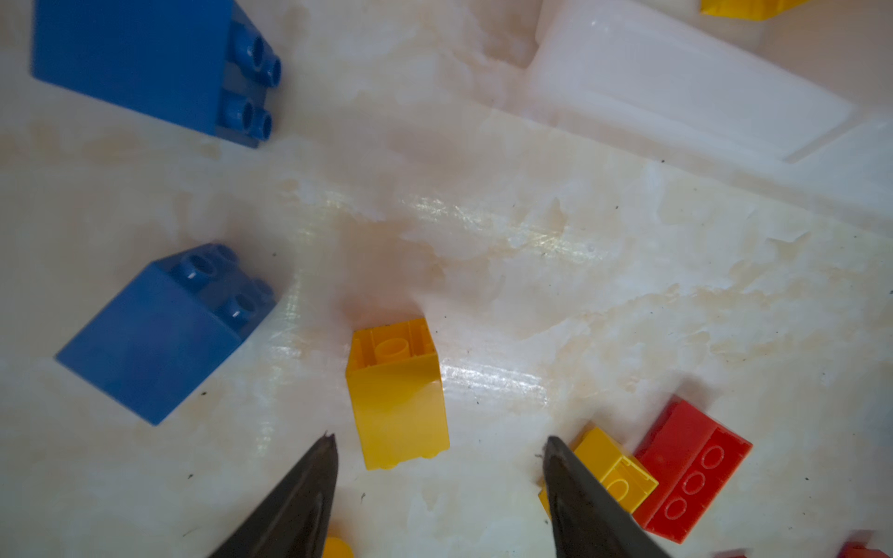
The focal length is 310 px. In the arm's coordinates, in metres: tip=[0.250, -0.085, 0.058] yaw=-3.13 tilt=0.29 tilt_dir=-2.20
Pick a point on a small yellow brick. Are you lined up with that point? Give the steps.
Small yellow brick: pixel (396, 391)
Where the gripper would land: (428, 412)
Offset right in the picture ≈ -0.011 m
Offset up in the picture ≈ 0.009 m
Picture right, in the arm's axes = (cos(yaw), sin(yaw)) = (cos(-3.13), sin(-3.13)) = (-1.000, -0.012)
Picture up, in the arm's axes = (-sin(yaw), cos(yaw)) = (0.012, -1.000)
Move = offset right · picture right + offset up · picture up = -0.011 · (-1.000, -0.012) + 0.009 · (0.012, -1.000) = (0.011, -0.009) m
Target = tip + move = (0.250, -0.085) + (0.011, -0.009) = (0.261, -0.094) m
Length of the move = √(0.011² + (-0.009)²) = 0.014 m
Lined up (within 0.02 m)? 0.014 < 0.02, so yes
